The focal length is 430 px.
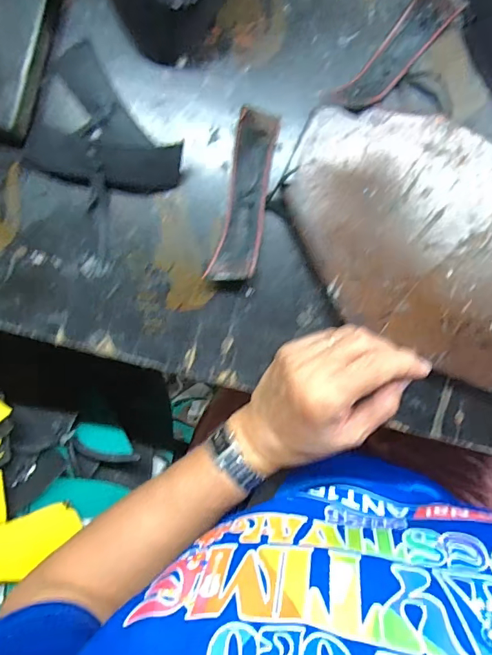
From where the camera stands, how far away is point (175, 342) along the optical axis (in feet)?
1.117

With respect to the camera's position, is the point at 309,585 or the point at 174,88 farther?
the point at 174,88

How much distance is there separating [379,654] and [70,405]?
465mm

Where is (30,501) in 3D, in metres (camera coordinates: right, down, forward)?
(-0.253, 0.206, 0.507)

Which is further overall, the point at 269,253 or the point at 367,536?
the point at 269,253

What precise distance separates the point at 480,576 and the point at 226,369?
0.205 metres

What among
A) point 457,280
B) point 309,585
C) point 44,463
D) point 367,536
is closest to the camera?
point 309,585

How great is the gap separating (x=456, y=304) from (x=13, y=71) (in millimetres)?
372

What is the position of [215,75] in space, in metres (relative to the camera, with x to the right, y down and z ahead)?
(-0.024, -0.199, 0.341)

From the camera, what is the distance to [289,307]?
0.343 meters

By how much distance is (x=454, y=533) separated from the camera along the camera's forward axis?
0.798 feet

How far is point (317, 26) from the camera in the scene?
1.116ft

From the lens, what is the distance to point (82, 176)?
12.91 inches

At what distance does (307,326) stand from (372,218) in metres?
0.096

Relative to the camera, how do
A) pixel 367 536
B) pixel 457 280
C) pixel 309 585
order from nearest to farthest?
1. pixel 309 585
2. pixel 367 536
3. pixel 457 280

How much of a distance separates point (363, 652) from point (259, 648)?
43 millimetres

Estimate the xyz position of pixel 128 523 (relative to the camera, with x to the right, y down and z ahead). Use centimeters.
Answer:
(-8.6, 14.5, 31.7)

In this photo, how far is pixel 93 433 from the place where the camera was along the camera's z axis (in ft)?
1.708

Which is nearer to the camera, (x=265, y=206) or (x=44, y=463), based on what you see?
(x=265, y=206)

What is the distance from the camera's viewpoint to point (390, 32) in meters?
0.335

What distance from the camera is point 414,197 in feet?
1.059

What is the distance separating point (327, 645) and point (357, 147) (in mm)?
307

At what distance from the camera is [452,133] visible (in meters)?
0.321
